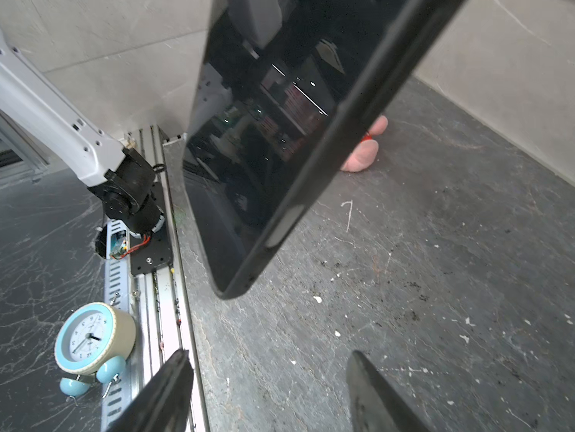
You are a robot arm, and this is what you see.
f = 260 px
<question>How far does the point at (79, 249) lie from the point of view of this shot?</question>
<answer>About 18.0 in.</answer>
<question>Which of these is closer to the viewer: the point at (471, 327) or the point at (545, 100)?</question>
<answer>The point at (471, 327).</answer>
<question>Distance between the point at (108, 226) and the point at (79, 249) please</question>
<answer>About 2.5 in.</answer>
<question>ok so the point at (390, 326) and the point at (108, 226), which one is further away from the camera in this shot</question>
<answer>The point at (108, 226).</answer>
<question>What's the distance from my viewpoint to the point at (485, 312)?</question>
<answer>About 15.1 in.</answer>
